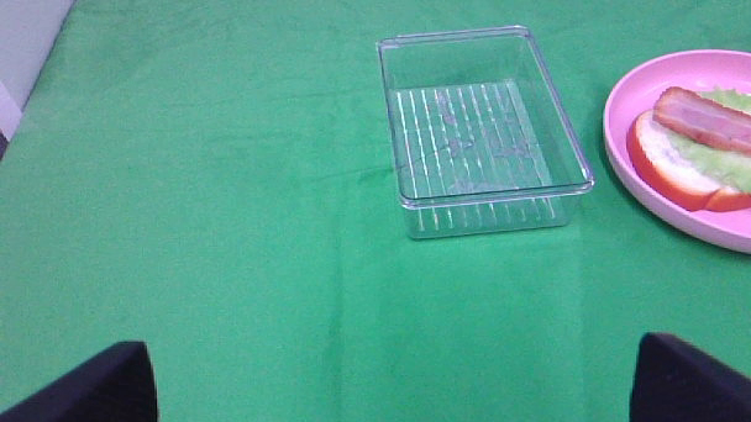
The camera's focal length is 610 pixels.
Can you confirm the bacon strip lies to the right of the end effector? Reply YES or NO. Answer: YES
